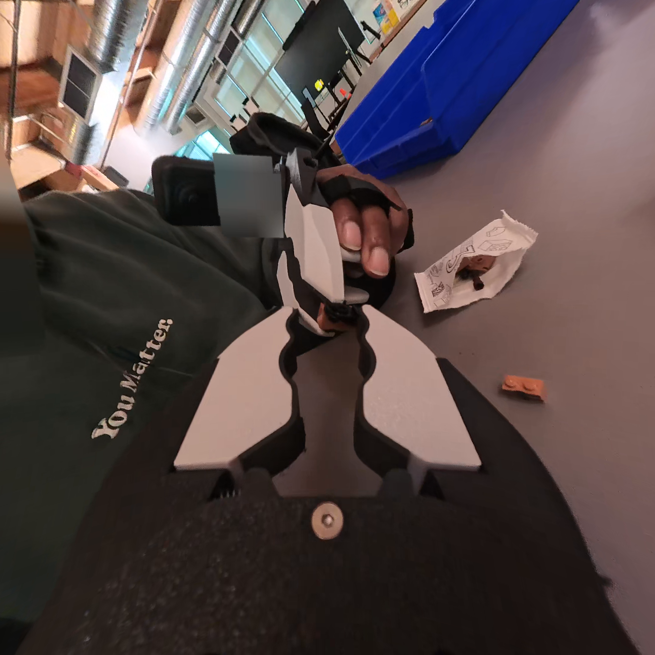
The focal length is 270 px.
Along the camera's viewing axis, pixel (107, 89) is 10 ft out.
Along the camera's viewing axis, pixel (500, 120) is 1 ft out.
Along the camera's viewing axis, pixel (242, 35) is 15 ft out.
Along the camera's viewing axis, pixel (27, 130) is 11 ft out.
